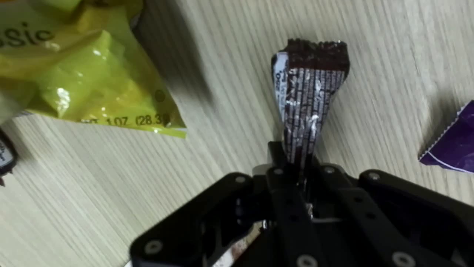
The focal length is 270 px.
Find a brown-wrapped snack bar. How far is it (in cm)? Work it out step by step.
Position in the image: (309, 96)
Edge pixels: (273, 82), (329, 107)
Size in the image = sqrt((329 - 273)^2 + (107 - 82)^2) = 61 px
Actual size: about 2.7 cm
Distance from the camera = focal length * actual size / size in the image = 270 * 2.7 / 61 = 12.0 cm
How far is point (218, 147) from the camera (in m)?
0.193
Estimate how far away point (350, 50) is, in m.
0.156
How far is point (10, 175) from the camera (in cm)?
22.7
